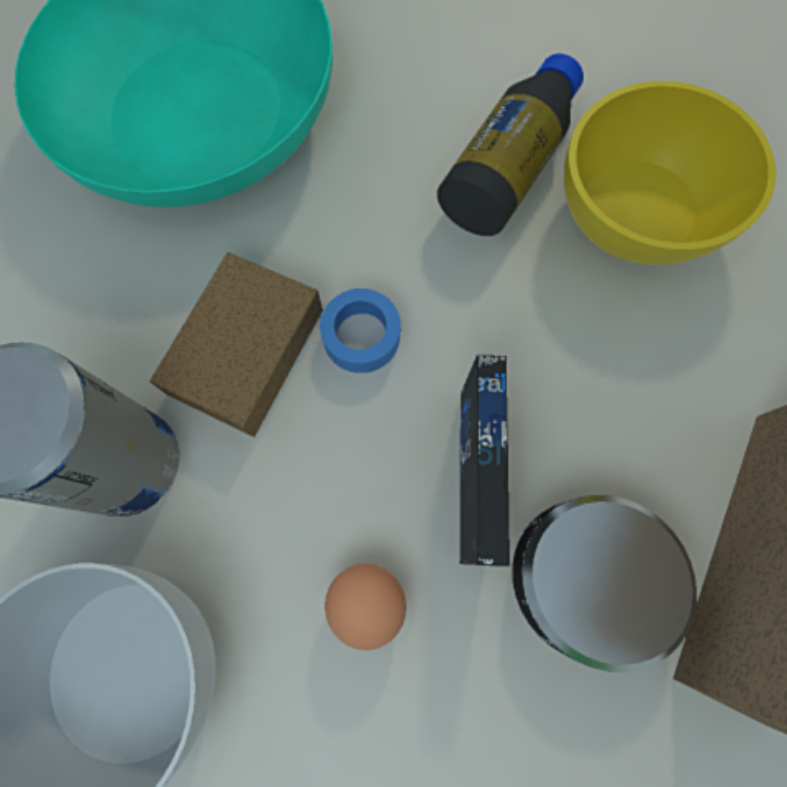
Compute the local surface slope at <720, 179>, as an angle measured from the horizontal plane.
61 degrees
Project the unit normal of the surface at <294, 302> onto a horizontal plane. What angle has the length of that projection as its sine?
0 degrees
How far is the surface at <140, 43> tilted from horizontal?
26 degrees
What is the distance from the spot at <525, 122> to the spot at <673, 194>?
11 centimetres
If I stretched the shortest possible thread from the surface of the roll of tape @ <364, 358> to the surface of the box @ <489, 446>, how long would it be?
5 centimetres
